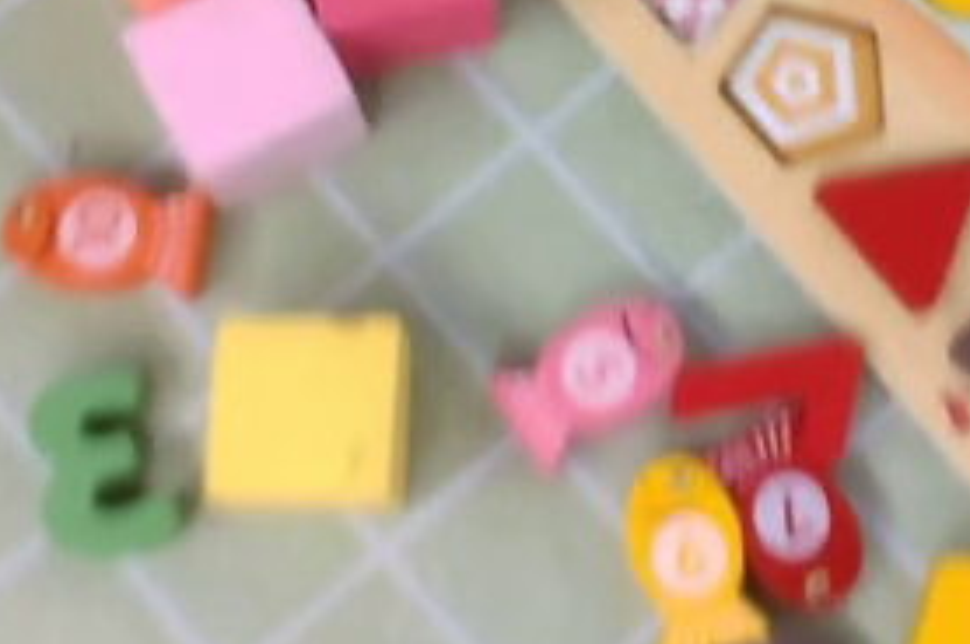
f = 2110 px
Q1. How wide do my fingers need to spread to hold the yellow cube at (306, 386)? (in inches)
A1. Probably around 1.5in.

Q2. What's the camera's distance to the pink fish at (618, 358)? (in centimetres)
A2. Its depth is about 44.0cm.

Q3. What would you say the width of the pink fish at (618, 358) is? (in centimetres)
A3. About 2.2cm across.

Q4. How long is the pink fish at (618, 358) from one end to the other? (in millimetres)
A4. Estimated 40mm.

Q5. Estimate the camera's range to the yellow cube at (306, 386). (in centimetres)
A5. 41.1cm or so.

